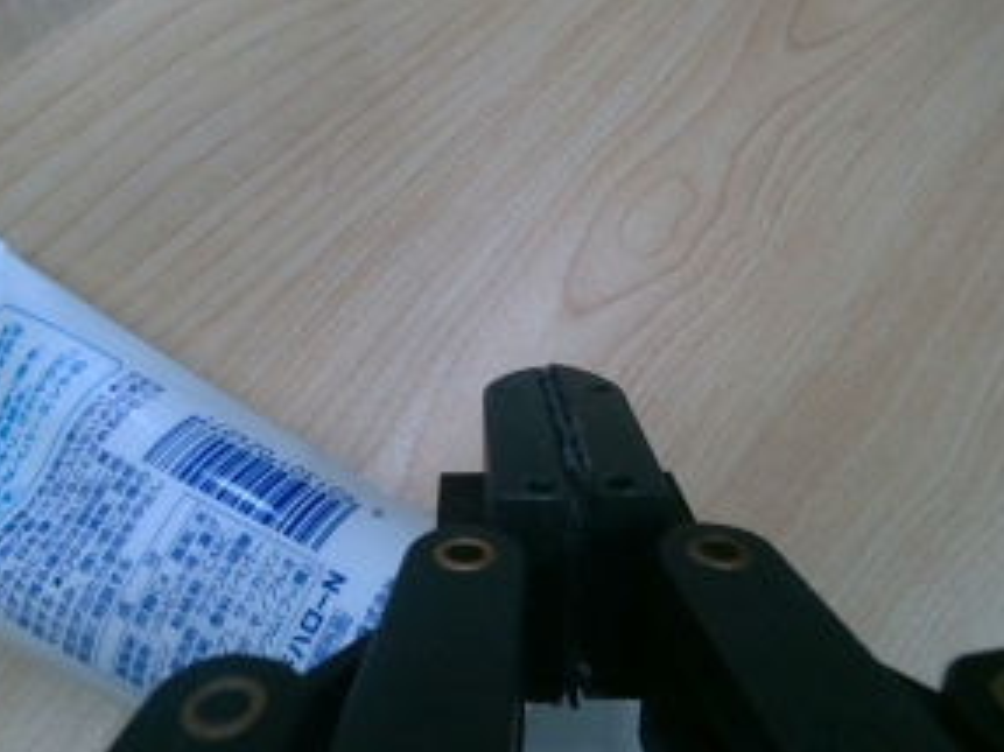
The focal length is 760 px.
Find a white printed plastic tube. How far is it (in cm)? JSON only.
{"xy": [19, 466], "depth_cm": 12.5}
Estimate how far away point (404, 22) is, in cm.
18.4
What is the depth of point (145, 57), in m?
0.174
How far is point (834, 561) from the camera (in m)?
0.140
